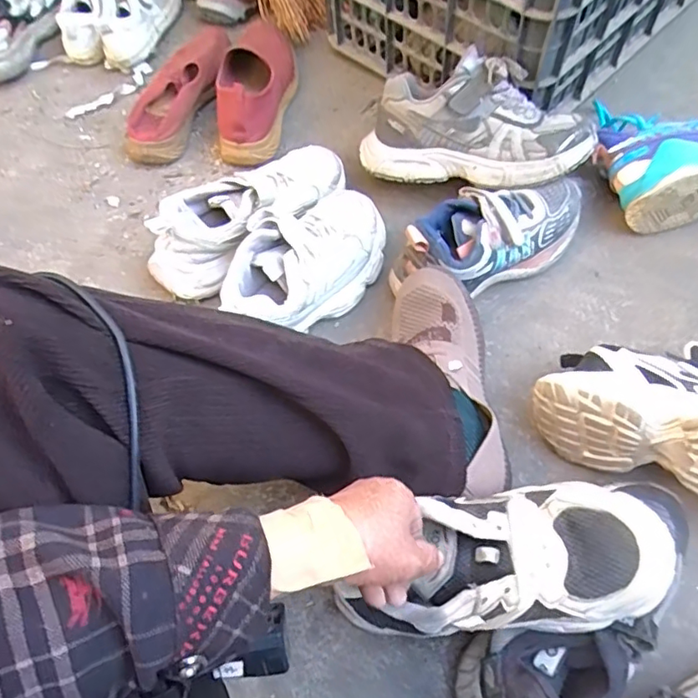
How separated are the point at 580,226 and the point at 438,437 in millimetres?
335

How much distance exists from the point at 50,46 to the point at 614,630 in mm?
1017

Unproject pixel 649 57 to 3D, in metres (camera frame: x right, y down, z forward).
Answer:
(0.393, -0.381, 0.753)

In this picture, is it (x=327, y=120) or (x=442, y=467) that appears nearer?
(x=442, y=467)

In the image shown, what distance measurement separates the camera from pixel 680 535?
1.469ft

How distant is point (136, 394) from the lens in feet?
1.094

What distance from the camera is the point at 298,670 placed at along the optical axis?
45.6 centimetres

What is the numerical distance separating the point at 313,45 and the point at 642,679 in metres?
0.826

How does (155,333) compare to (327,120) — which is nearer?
(155,333)

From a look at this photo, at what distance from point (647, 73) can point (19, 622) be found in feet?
2.831

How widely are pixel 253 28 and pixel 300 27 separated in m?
0.067

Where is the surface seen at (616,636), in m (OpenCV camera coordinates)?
(0.182, 0.195, 0.391)

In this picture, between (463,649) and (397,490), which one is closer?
(397,490)

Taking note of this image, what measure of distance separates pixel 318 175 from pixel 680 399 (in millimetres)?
412

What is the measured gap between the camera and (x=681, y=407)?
43.6 cm

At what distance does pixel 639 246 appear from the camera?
0.618 meters

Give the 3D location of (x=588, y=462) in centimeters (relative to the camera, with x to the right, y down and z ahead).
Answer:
(20.6, 9.8, 49.7)

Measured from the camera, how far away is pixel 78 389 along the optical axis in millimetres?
315

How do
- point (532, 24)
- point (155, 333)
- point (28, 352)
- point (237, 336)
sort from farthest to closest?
1. point (532, 24)
2. point (237, 336)
3. point (155, 333)
4. point (28, 352)

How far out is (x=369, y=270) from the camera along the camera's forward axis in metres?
0.616

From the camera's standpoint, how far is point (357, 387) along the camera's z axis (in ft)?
1.311

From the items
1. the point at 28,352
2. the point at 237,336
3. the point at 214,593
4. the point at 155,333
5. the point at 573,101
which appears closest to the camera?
the point at 214,593

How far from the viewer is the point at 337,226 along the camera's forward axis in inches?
23.72
